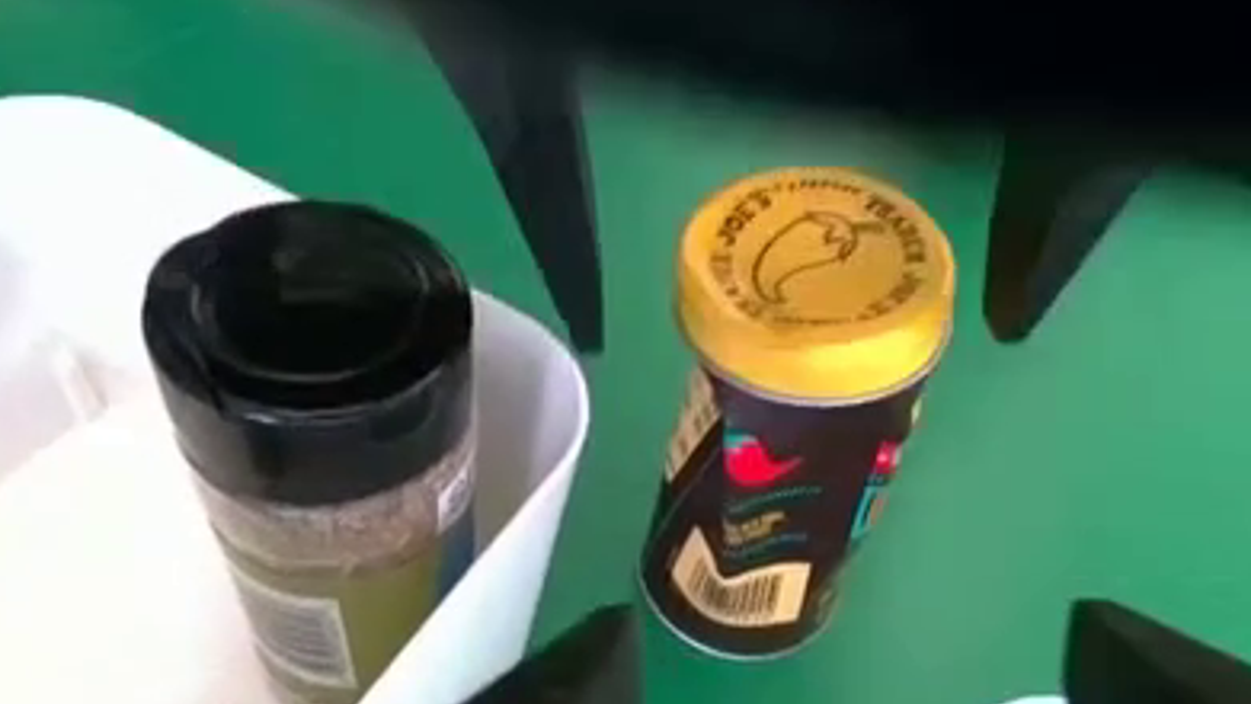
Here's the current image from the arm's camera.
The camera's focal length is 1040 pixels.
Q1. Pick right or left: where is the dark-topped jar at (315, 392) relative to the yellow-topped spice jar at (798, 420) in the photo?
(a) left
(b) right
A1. a

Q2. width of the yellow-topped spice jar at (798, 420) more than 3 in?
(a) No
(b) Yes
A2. a

